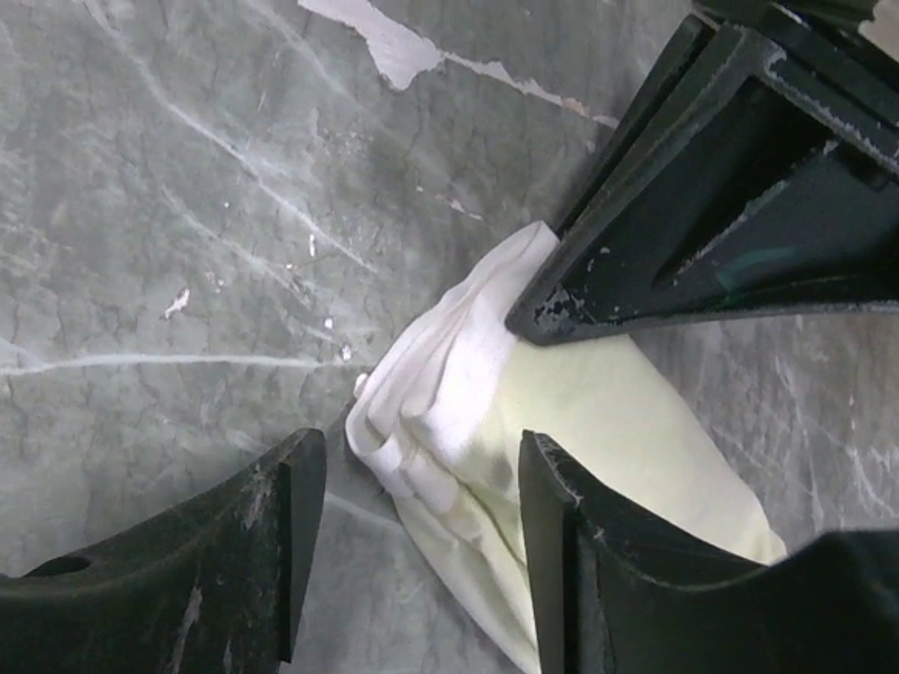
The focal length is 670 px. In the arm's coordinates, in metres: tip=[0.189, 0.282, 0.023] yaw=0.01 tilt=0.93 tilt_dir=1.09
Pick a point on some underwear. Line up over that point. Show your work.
Underwear: at (444, 417)
Spot straight below the gripper: (406, 445)
Gap right in the image ~ 0.007 m
Gap up in the image ~ 0.007 m
Image right, in the arm's axes = (cos(yaw), sin(yaw)) = (cos(0.01), sin(0.01)) = (1.000, 0.010)
Image up, in the arm's axes = (-sin(yaw), cos(yaw)) = (-0.010, 1.000)
Move = gap right * image right + gap up * image up = 0.007 * (1.000, 0.010) + 0.007 * (-0.010, 1.000) = (0.007, 0.007) m
Goal = tip + move = (0.189, 0.282) + (0.007, 0.007) = (0.196, 0.289) m
Length of the move = sqrt(0.007**2 + 0.007**2) = 0.010 m
Lined up before the move (within 0.02 m)? 0.010 < 0.02, so yes
